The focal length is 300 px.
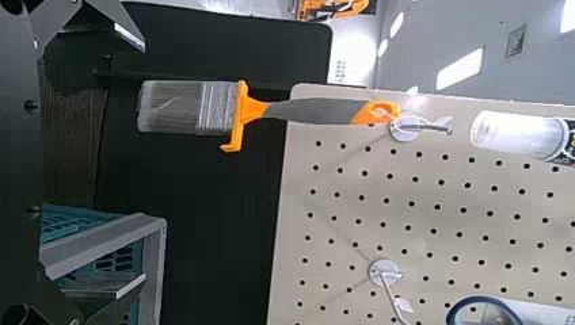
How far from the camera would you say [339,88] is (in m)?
0.34

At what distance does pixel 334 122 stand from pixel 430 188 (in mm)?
160

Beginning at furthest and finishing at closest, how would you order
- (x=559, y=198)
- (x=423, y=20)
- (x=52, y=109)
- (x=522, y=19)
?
(x=423, y=20) > (x=522, y=19) > (x=52, y=109) > (x=559, y=198)

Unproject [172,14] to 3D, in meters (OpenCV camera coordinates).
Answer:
(-0.157, -0.205, 0.393)

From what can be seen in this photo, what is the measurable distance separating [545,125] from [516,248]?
17.7 cm

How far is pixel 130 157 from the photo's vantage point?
39.4 centimetres

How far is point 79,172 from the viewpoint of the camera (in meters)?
0.39

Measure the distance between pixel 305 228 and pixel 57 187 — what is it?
322 mm

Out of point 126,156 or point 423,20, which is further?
point 423,20

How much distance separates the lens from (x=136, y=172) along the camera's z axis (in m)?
0.39

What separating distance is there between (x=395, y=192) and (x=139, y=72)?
1.198 ft

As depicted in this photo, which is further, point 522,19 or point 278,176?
point 522,19

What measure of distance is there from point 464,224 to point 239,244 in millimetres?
273

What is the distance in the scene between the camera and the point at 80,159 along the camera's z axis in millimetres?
388

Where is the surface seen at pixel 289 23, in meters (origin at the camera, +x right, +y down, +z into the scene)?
(0.000, -0.186, 0.381)

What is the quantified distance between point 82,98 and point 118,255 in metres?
0.21

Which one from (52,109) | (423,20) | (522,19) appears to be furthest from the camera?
(423,20)

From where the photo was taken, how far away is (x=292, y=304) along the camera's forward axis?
0.37m

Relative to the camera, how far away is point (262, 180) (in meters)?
0.38

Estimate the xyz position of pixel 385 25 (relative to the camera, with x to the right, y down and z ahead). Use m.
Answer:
(1.233, -1.810, 3.744)

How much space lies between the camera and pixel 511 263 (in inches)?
13.10

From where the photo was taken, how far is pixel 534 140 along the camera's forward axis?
22.2 centimetres

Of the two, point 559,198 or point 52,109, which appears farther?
point 52,109
